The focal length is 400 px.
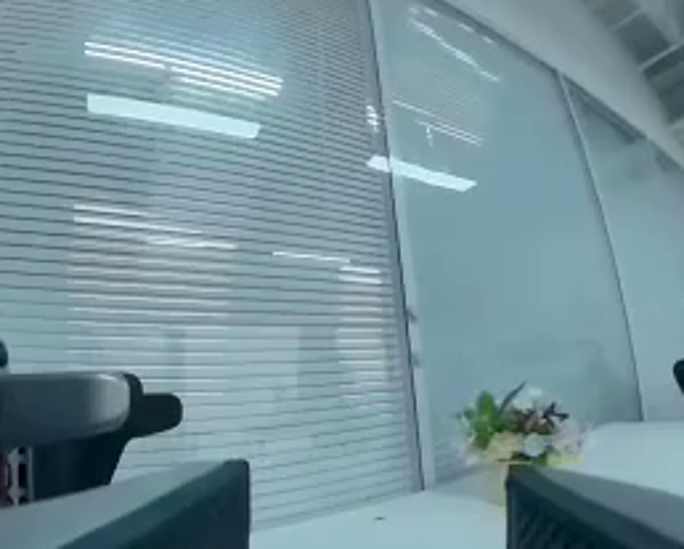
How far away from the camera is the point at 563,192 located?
1.316 m

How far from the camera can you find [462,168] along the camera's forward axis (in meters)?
1.070

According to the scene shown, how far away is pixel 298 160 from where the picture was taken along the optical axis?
2.754 ft

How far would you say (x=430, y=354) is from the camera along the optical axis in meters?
0.844

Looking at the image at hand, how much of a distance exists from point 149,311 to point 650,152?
2.761 m

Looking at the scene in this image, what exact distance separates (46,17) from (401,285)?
968 mm

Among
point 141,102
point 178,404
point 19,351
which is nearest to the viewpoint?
point 178,404

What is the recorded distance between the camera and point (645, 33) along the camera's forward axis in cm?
229.3

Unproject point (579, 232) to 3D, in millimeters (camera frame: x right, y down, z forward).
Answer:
(857, -156, 1302)

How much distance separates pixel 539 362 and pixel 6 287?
1.202 meters

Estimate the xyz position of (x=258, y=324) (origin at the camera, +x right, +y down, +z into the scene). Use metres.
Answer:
(-0.152, 0.091, 0.716)

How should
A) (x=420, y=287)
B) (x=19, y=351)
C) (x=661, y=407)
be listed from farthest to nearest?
(x=661, y=407), (x=420, y=287), (x=19, y=351)

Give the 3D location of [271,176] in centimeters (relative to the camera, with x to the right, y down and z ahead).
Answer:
(-14.4, -20.0, 80.1)

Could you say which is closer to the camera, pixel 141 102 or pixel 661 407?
pixel 141 102

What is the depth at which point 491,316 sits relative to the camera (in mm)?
971

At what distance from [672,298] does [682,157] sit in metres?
1.705

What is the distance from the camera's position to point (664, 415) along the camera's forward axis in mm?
1307

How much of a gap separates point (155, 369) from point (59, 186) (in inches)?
14.17

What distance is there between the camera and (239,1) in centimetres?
88.7

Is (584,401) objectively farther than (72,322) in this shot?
Yes

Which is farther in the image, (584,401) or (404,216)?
(584,401)

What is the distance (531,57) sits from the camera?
1530 millimetres

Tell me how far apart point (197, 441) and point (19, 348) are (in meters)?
0.321
